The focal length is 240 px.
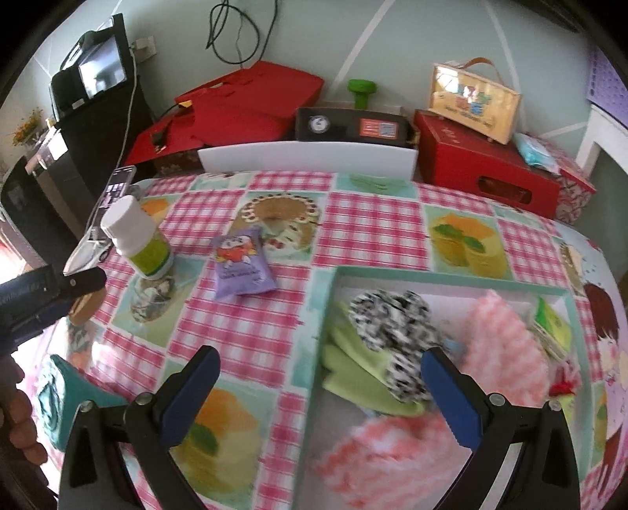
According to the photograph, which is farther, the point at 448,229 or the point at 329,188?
the point at 329,188

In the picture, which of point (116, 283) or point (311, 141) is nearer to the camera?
point (116, 283)

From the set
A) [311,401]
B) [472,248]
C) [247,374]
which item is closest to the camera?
[311,401]

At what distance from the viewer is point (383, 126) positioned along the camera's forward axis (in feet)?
1.051

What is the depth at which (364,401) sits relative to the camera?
138 millimetres

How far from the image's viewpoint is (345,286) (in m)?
0.220

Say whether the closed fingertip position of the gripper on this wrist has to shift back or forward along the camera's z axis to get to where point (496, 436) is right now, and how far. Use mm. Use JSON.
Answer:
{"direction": "back", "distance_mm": 85}

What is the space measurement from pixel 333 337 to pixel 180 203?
32.1 cm

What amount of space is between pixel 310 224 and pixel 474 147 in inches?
14.15

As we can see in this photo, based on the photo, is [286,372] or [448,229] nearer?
[286,372]

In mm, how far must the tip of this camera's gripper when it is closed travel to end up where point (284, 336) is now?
82

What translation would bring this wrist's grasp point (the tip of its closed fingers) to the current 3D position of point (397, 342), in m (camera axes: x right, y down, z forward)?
(0.046, 0.002, 0.005)

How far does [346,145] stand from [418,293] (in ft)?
0.859

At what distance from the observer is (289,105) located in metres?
0.348

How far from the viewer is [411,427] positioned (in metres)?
0.120

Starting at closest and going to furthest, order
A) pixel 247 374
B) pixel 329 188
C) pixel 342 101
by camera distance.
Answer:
pixel 247 374, pixel 329 188, pixel 342 101

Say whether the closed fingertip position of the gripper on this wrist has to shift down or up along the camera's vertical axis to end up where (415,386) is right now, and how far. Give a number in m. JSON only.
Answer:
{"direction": "down", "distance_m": 0.027}

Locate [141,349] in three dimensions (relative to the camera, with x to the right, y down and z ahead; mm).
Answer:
(-188, 77, 198)

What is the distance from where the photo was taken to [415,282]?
205 millimetres

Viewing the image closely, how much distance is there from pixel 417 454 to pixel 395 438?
0.017 m

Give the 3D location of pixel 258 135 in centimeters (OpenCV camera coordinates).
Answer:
(-10.4, -24.5, 35.8)

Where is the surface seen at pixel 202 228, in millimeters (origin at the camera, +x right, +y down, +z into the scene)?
(-156, -66, 295)

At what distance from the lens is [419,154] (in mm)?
435

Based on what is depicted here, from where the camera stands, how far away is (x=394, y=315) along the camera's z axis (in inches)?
5.43

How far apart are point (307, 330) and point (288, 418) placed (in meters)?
0.077

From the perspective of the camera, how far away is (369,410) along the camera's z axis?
13.9 cm

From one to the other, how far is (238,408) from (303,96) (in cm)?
51.0
